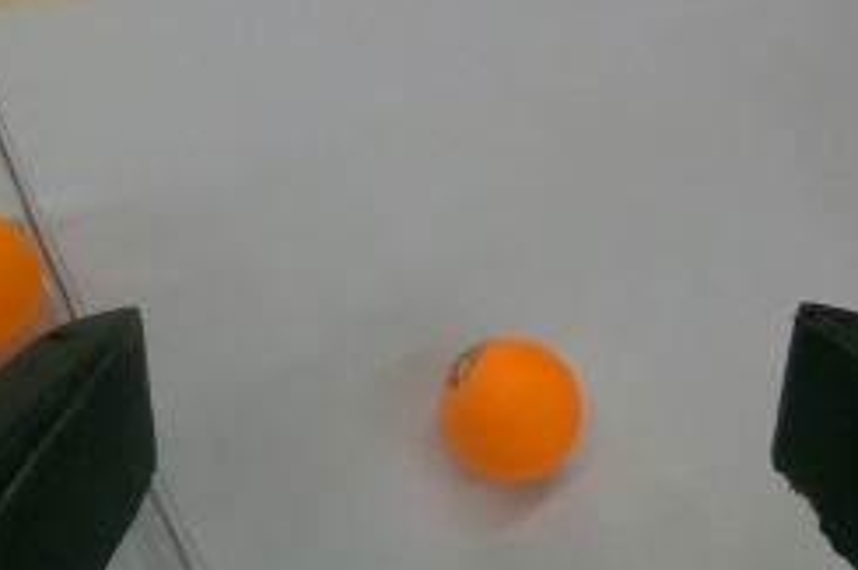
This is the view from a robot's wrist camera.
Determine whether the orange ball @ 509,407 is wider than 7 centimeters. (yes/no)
No.
